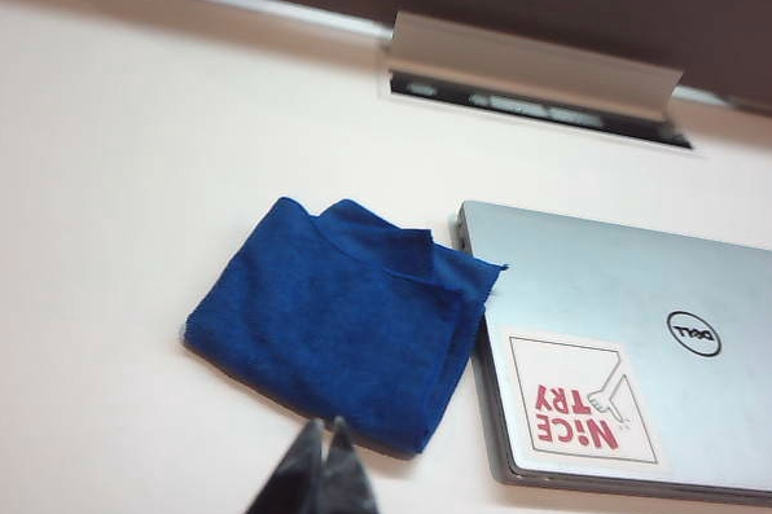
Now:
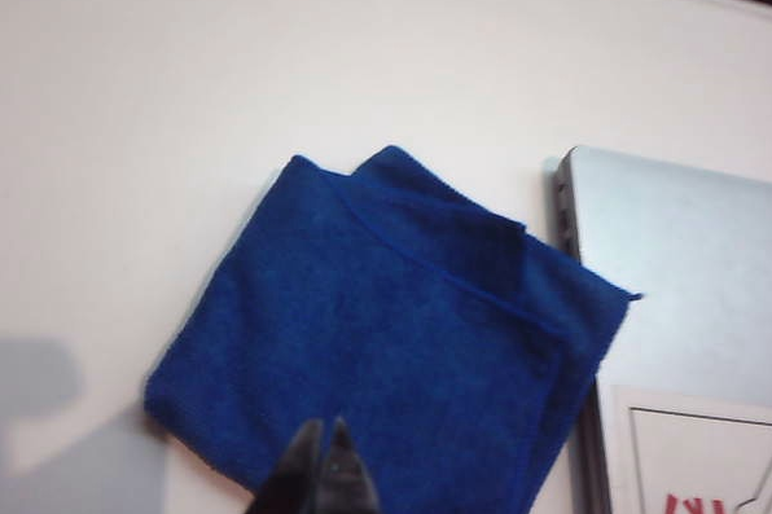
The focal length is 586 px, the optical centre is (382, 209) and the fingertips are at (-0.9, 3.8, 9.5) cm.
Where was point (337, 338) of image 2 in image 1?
[311, 300]
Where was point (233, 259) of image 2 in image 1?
[242, 252]
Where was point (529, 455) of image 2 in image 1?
[443, 364]
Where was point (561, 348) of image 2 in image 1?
[459, 300]
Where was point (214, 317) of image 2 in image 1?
[230, 282]
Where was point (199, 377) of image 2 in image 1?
[221, 312]
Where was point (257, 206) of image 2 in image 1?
[257, 223]
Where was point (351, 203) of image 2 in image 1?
[318, 225]
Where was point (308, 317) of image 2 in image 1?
[292, 286]
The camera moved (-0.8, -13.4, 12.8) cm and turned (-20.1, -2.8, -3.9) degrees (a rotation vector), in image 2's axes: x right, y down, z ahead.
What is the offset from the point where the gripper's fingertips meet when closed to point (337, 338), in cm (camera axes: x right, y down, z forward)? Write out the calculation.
Match in image 1: (311, 300)
Lens distortion: small
Corrected for the turn = (311, 300) rotated by (20.1, 2.8, 3.9) degrees = (341, 88)
Shift in y = 88 - 338 = -250 px
Pixels from centre = 88 - 209 = -121 px
Depth = (focal length × move down - pixels from centre × move ahead) / shift = (586 × (-13.4) - (-121) × 12.8) / (-250) = (-7852.4 - (-1548.8)) / (-250) = -6303.6 / (-250) = 25.2 cm
Right of the camera = (x - centre x) × depth / focal length = (337 - 382) × 25.2 / 586 = -1.9 cm
Down from the camera = (y - centre y) × depth / focal length = (338 - 209) × 25.2 / 586 = 5.5 cm
From the fingertips = (right, down, depth) - fingertips = (-1.9, 5.5, 25.2) - (-0.9, 3.8, 9.5) = (-1.0, 1.7, 15.7) cm
Would the fingertips close on that exact spot? no
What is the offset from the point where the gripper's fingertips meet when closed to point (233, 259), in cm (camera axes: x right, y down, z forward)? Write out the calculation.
Match in image 1: (242, 252)
Lens distortion: small
Corrected for the turn = (242, 252) rotated by (20.1, 2.8, 3.9) degrees = (272, 34)
Shift in y = 34 - 259 = -225 px
Pixels from centre = 34 - 209 = -175 px
Depth = (focal length × move down - pixels from centre × move ahead) / shift = (586 × (-13.4) - (-175) × 12.8) / (-225) = (-7852.4 - (-2240)) / (-225) = -5612.4 / (-225) = 24.9 cm
Right of the camera = (x - centre x) × depth / focal length = (233 - 382) × 24.9 / 586 = -6.3 cm
Down from the camera = (y - centre y) × depth / focal length = (259 - 209) × 24.9 / 586 = 2.1 cm
From the fingertips = (right, down, depth) - fingertips = (-6.3, 2.1, 24.9) - (-0.9, 3.8, 9.5) = (-5.4, -1.7, 15.4) cm
Would the fingertips close on that exact spot? no
